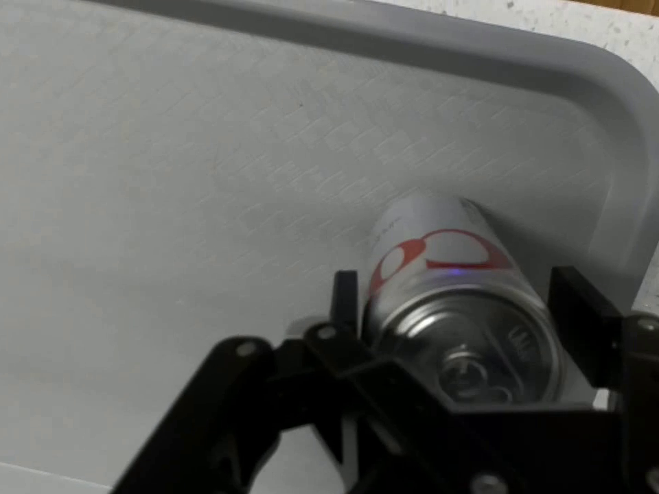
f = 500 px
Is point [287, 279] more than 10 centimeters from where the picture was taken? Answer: Yep.
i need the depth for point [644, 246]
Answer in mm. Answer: Approx. 203 millimeters.
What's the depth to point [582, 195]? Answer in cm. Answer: Approx. 21.4 centimeters.
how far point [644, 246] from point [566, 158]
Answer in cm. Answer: Approx. 4.9 centimeters.
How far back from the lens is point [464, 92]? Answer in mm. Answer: Approx. 208 millimeters.
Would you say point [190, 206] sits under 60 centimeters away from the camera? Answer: Yep.
